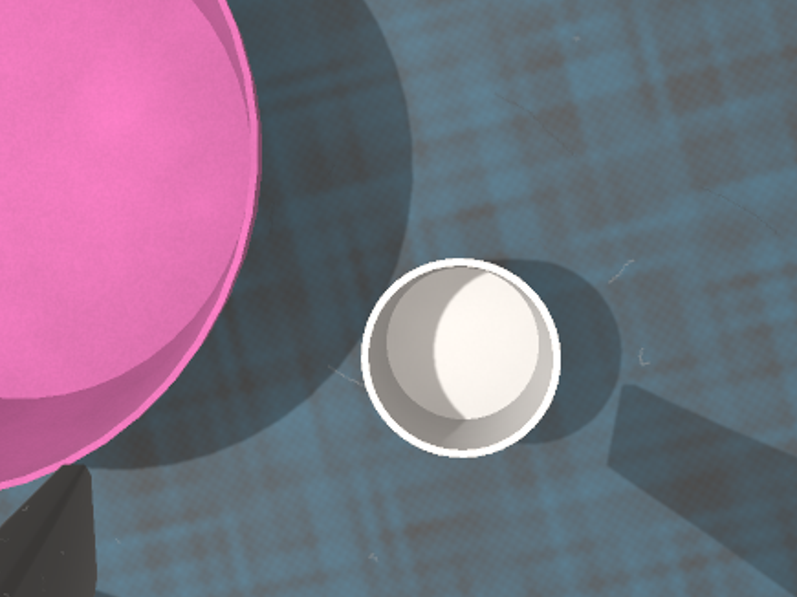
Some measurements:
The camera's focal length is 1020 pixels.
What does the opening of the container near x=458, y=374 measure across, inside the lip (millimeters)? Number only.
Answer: 36
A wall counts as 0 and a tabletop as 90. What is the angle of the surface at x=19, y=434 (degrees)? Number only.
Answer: 14
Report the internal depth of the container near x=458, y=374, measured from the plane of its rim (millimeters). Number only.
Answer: 21
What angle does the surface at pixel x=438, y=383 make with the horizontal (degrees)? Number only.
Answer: 0
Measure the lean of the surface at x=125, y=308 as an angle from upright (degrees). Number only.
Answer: 90
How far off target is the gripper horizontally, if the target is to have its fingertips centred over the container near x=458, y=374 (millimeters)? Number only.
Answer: 6
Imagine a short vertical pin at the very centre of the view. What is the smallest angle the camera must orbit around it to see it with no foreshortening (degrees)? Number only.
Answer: 83
